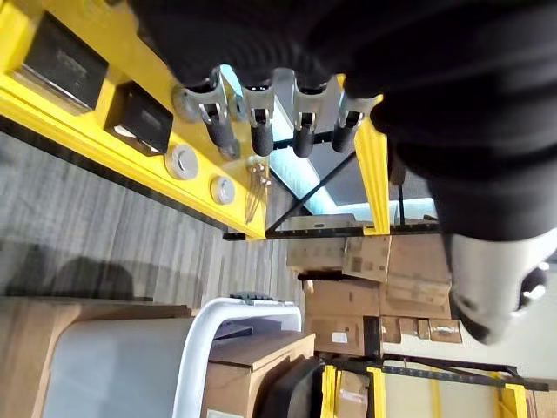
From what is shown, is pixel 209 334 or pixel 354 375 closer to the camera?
pixel 209 334

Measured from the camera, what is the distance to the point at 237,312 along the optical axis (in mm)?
398

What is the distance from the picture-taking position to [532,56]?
0.06 m

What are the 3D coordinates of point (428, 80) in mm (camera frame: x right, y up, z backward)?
(40, 39, -73)

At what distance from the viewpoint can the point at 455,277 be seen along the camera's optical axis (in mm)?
170

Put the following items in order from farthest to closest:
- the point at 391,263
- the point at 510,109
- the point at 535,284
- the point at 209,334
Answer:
the point at 391,263 → the point at 209,334 → the point at 535,284 → the point at 510,109

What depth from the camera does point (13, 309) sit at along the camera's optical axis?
0.45 meters

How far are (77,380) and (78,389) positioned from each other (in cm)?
1.3

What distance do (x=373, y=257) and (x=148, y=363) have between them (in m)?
1.16

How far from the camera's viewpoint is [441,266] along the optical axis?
1285 mm

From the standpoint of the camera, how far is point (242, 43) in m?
0.07

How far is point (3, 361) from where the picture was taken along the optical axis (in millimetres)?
422

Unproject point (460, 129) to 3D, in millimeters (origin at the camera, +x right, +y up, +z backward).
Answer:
(54, 28, -82)

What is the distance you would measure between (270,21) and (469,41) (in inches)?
1.89

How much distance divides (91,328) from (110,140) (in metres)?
0.32

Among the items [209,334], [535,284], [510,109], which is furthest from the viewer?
[209,334]

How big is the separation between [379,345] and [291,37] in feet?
5.67

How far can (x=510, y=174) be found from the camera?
91 mm

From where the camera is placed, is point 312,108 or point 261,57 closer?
point 261,57

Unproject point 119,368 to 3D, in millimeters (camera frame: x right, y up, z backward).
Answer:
(-229, -206, -383)

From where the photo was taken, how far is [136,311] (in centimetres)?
53.4

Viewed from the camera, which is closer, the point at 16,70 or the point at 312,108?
the point at 312,108

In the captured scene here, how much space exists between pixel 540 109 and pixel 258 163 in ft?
3.05
